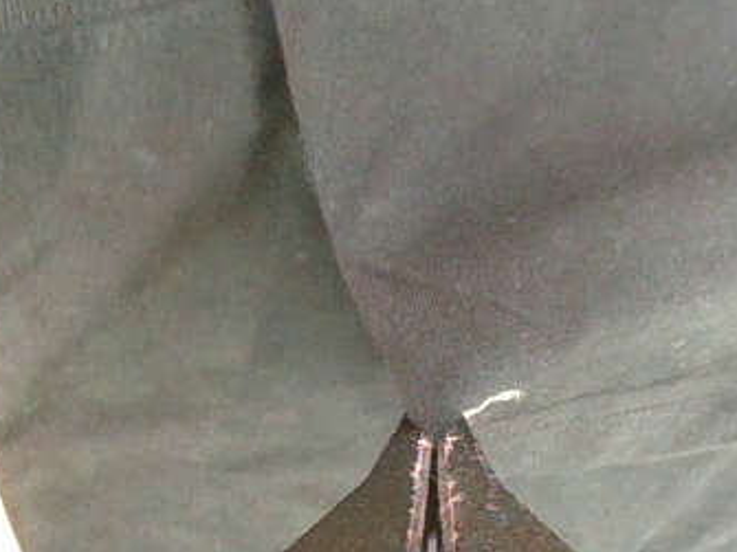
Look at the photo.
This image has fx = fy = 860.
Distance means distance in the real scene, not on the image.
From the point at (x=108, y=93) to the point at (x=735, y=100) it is five inches.
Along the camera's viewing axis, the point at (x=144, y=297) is seven inches out.
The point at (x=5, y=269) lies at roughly seven inches from the camera.
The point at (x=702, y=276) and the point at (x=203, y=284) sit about four inches from each other.
